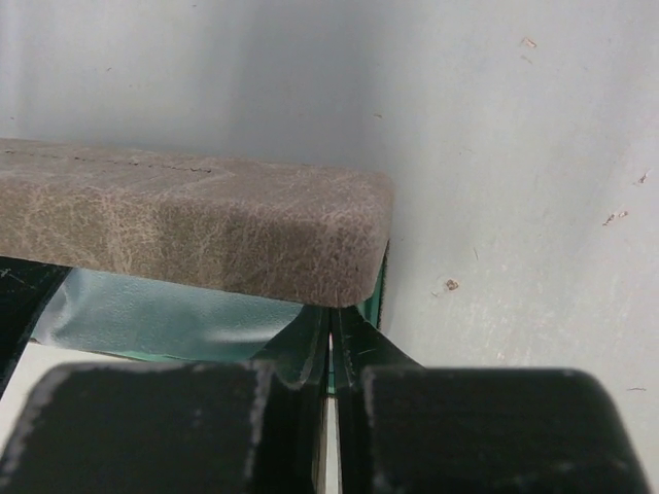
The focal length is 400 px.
distance from camera to point (134, 152), in centimetres? -> The camera is 13.3 cm from point (134, 152).
Would you say point (570, 293) or point (204, 195) is farther from the camera? -> Point (570, 293), by depth.
How far is it from point (615, 18) over to point (134, 152), in centimetres? -> Approximately 16.1 cm.
